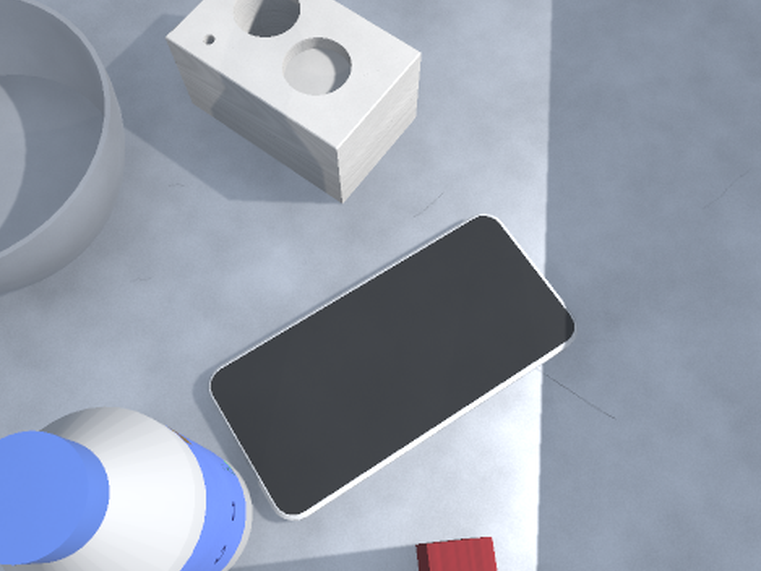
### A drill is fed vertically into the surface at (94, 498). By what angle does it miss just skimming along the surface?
1°

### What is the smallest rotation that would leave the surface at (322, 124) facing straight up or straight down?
0°

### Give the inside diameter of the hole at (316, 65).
31 mm

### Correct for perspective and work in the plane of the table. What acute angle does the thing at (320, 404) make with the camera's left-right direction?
33°

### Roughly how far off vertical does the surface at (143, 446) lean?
31°

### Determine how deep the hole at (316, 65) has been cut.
7 mm

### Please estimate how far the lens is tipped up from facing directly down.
21°

